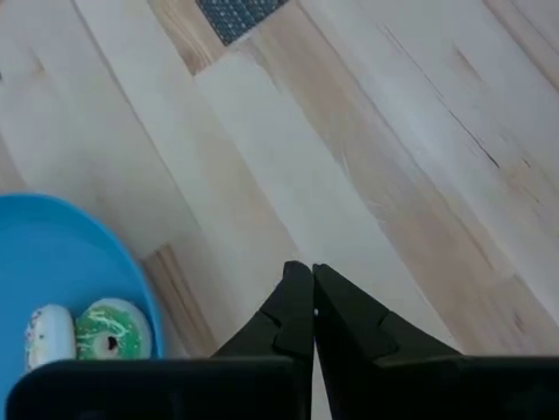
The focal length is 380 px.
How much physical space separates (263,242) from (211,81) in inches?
4.13

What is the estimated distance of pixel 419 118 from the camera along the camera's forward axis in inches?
8.07

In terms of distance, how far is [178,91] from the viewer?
238mm

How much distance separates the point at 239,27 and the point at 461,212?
0.555ft

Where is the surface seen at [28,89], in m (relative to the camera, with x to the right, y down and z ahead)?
(-0.178, -0.086, 0.265)

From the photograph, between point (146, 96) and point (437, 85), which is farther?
point (146, 96)

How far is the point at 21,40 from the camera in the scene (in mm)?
271

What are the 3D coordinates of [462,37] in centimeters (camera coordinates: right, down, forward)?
(9.9, -9.3, 20.5)

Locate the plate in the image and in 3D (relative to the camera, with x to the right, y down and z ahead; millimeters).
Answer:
(52,263), at (-141, 33, 232)

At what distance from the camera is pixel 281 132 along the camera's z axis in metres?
0.22

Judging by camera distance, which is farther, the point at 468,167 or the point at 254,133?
the point at 254,133

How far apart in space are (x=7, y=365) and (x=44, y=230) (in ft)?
0.30

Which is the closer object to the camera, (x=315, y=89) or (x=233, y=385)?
(x=233, y=385)

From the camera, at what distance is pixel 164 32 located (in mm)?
245

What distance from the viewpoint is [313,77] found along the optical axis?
22.0cm

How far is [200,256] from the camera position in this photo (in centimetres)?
22.4

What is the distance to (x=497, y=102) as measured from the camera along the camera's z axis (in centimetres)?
19.7

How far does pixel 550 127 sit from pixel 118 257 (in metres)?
0.24
